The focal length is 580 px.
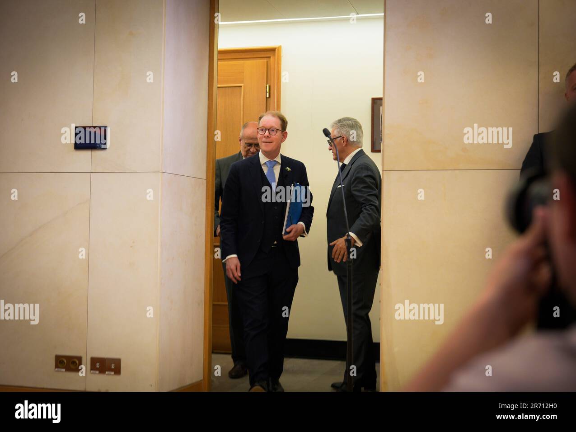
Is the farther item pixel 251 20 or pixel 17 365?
pixel 251 20

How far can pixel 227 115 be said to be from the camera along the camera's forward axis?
15.3 feet

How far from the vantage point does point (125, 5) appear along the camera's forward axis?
2.96 meters

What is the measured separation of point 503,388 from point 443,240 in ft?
8.41

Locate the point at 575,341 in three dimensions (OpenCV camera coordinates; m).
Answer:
(0.13, 0.06, 0.27)

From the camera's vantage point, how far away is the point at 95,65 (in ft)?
9.85

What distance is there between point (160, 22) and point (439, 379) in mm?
2906

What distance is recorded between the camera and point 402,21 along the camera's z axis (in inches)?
111

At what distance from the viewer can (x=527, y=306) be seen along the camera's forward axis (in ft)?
0.99

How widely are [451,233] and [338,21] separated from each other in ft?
7.68

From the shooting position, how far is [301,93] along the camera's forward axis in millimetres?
4536

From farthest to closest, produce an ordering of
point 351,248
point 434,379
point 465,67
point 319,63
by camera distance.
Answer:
point 319,63
point 351,248
point 465,67
point 434,379

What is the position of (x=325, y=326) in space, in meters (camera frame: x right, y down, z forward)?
(0.29, 0.87, 4.50)

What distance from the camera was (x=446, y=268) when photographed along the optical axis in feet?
9.11

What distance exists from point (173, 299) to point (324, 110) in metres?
2.13

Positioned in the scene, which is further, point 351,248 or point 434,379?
point 351,248

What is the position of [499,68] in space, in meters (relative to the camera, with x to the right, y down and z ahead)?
(1.01, -0.70, 2.74)

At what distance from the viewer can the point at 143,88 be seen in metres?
2.94

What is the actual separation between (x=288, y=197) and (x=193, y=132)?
0.66 m

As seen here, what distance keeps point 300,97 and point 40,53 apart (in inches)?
80.3

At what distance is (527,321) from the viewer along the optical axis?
304mm

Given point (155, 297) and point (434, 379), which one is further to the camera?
point (155, 297)

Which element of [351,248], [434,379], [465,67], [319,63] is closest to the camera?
[434,379]
